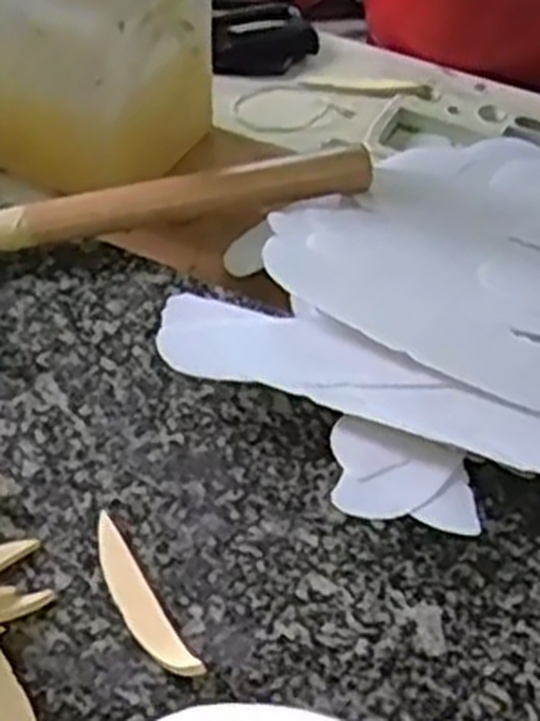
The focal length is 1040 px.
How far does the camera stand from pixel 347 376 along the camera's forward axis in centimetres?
43.9

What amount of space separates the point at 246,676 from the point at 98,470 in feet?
0.37

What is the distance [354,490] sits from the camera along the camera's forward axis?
405 mm

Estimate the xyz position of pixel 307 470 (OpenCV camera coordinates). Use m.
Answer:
(0.016, 0.047, 0.440)

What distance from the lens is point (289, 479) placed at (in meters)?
0.44

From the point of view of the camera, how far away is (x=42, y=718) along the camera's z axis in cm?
36.4

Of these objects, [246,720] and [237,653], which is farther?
[237,653]

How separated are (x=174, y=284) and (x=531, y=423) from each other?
0.628 ft

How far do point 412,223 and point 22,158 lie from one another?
0.22 m

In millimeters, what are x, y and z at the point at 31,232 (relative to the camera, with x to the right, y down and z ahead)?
(-118, -63, 520)

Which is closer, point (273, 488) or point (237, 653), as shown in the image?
point (237, 653)

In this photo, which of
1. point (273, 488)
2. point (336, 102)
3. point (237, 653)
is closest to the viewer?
point (237, 653)

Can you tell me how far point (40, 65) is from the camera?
52.2cm

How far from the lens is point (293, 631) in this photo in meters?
0.39

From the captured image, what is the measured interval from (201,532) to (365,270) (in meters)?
0.14

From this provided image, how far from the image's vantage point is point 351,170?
21.19 inches

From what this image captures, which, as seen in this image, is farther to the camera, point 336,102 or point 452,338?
point 336,102

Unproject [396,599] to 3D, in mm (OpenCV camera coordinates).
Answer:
(49, 92, 398)

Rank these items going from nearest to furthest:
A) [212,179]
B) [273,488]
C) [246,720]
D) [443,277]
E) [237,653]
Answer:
1. [246,720]
2. [237,653]
3. [273,488]
4. [443,277]
5. [212,179]

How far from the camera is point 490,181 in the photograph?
22.78 inches

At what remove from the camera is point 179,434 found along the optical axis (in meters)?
0.45

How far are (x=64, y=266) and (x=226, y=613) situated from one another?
21.6 cm

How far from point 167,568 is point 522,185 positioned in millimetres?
302
